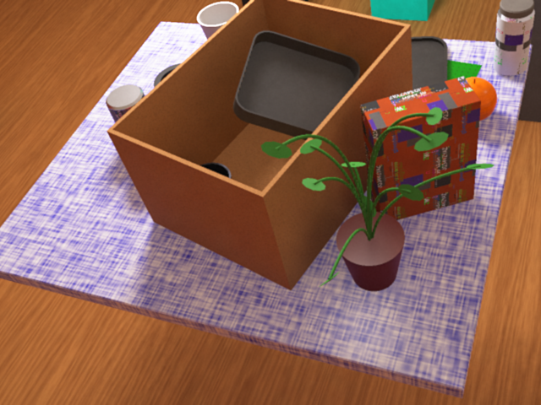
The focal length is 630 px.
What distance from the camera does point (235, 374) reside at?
1.802 meters

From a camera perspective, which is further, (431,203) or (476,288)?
(431,203)

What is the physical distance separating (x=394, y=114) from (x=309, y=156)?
0.134 meters

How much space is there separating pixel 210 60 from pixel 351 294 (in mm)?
465

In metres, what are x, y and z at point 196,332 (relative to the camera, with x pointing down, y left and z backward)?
(0.394, 0.223, -1.917)

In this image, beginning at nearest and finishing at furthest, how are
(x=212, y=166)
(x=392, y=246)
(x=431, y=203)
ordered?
(x=392, y=246) < (x=431, y=203) < (x=212, y=166)

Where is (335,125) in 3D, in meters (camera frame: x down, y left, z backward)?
(-0.110, -0.092, -0.905)

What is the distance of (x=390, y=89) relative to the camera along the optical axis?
40.06 inches

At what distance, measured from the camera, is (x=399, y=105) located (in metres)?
0.897

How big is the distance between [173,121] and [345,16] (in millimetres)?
336

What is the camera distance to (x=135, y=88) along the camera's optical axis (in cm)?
121.3

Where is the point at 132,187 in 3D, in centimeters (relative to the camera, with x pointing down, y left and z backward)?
(-2.8, 26.0, -119.5)

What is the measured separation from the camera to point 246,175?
45.42 inches

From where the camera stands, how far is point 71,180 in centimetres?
124.0

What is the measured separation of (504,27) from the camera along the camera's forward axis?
1.125 m

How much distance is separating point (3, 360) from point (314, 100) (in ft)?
4.781

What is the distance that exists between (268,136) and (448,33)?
1.715m

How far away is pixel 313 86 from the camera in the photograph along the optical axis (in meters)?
1.066

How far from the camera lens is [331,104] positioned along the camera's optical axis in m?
1.056

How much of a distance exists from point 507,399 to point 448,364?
89.0cm

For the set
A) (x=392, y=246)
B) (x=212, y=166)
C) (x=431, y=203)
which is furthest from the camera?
(x=212, y=166)

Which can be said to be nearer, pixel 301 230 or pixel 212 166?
pixel 301 230

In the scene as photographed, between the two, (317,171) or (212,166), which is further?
(212,166)
